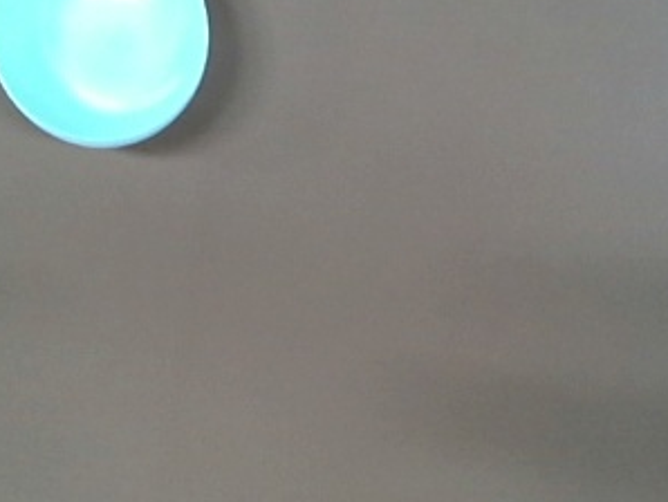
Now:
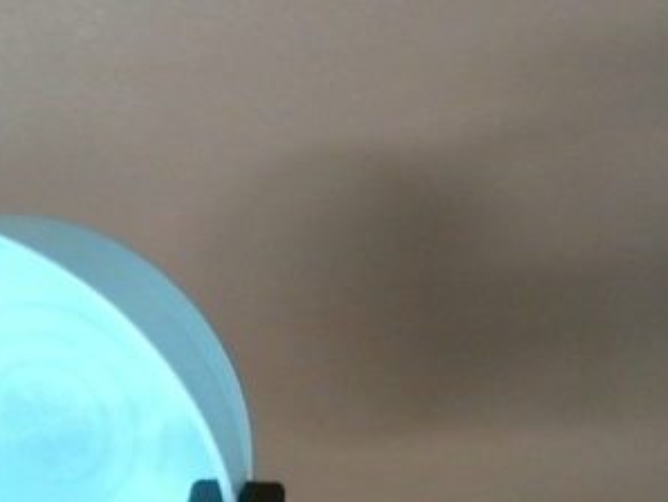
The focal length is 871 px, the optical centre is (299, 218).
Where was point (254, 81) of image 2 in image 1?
out of view
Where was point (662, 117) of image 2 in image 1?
out of view
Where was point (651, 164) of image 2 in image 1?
out of view
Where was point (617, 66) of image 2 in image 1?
out of view
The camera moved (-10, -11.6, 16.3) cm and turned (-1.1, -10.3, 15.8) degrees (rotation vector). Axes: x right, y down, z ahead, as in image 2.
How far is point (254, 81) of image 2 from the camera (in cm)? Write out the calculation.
In image 1: out of view, so can't triangulate
Depth ≈ 34.2 cm
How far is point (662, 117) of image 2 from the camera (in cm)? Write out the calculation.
In image 1: out of view, so can't triangulate
Depth ≈ 31.9 cm
